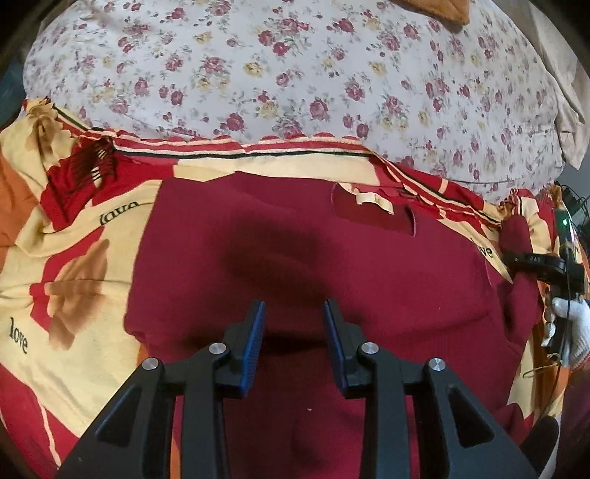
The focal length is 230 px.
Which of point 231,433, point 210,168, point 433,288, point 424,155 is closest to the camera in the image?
point 231,433

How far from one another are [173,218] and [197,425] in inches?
6.45

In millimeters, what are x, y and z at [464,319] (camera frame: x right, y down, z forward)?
(174, 74, 178)

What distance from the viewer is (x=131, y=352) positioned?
0.121 meters

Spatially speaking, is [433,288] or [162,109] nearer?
[433,288]

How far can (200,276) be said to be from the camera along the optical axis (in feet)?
0.486

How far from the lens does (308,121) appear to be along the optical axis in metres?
0.266

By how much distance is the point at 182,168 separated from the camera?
24.3 cm

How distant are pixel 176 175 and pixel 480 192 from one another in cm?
53.0

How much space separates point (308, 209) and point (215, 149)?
0.491 feet

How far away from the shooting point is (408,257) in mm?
213

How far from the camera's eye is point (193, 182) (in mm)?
196

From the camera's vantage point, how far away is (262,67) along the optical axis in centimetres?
22.3

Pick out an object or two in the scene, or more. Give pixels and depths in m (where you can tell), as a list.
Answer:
- floral sheet [295,66]: 0.225 m
- patterned blanket [74,287]

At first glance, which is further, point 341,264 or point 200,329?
point 341,264

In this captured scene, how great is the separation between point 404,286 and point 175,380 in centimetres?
19.0

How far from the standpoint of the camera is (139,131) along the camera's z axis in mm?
236

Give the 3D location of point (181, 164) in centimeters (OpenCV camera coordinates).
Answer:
(-14.3, -10.5, 24.8)
